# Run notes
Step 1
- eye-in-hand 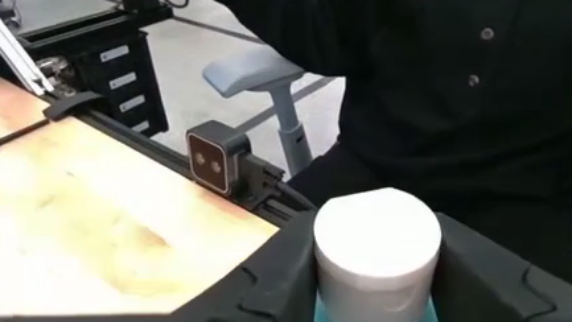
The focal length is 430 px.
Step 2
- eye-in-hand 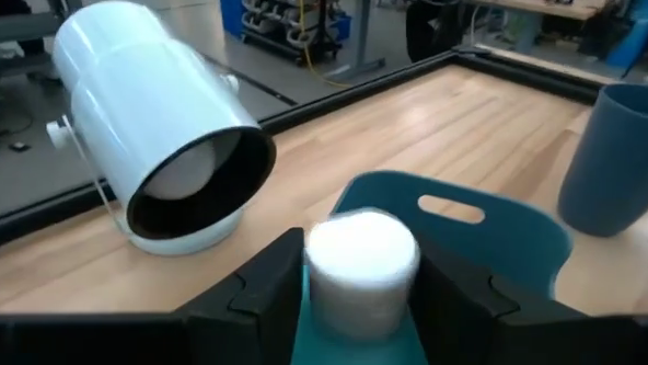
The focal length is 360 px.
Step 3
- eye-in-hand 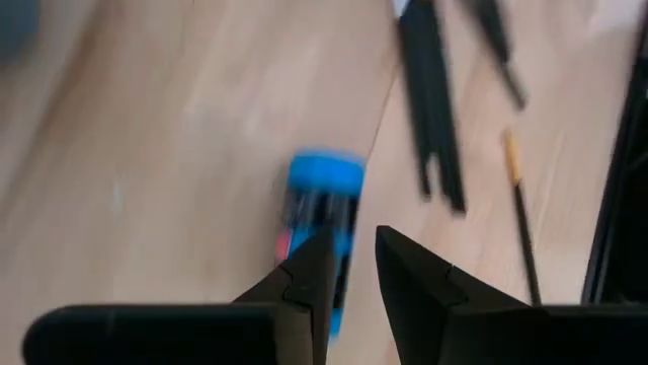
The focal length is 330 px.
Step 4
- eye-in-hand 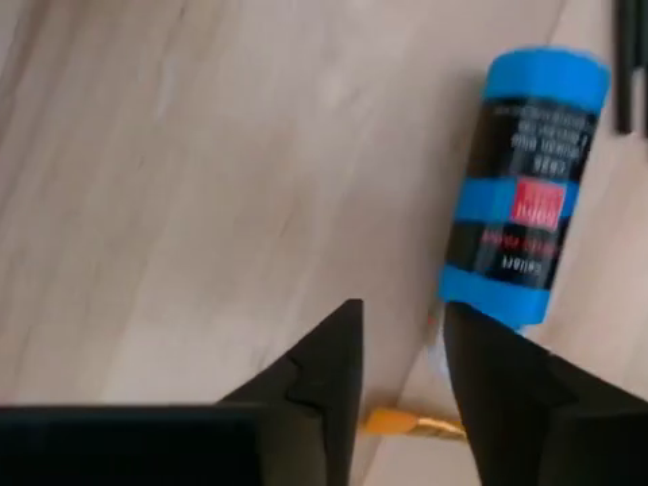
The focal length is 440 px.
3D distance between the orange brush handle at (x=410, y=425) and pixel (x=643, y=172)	0.13 meters
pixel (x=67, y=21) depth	0.12 meters
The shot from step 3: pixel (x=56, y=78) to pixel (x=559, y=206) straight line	0.30 meters
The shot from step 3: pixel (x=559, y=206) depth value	0.24 meters
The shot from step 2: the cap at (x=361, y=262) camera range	0.09 meters
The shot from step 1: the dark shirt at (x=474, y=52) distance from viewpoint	0.45 meters
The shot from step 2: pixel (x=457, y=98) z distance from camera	0.59 meters
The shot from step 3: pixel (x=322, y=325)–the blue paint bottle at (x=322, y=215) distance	0.06 meters
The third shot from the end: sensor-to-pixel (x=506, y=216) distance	0.25 meters
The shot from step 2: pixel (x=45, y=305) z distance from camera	0.25 meters
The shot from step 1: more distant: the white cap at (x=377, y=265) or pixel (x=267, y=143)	Pixel (x=267, y=143)
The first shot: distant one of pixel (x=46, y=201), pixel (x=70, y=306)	Pixel (x=46, y=201)
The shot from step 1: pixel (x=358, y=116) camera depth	0.63 meters
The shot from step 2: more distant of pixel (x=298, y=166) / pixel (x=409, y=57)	Pixel (x=409, y=57)
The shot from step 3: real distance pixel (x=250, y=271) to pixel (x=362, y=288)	0.06 meters
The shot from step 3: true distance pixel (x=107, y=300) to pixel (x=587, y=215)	0.31 meters
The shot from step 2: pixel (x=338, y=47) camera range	3.39 meters
